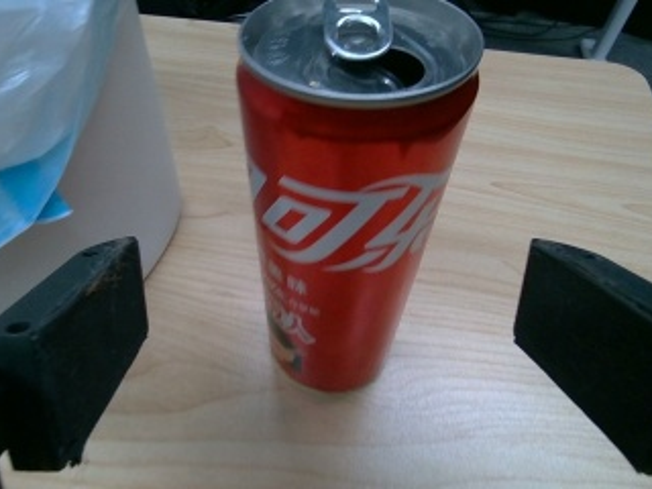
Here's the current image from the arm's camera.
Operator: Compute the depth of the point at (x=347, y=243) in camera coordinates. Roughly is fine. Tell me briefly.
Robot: Maybe 12 centimeters.
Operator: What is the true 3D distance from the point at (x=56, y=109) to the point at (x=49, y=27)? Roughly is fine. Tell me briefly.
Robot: Approximately 2 centimeters.
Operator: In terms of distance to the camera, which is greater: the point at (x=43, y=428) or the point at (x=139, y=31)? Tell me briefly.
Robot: It's the point at (x=139, y=31).
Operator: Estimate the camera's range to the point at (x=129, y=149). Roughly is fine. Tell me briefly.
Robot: Approximately 19 centimeters.
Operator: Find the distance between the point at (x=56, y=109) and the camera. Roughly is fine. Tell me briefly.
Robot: About 11 centimeters.
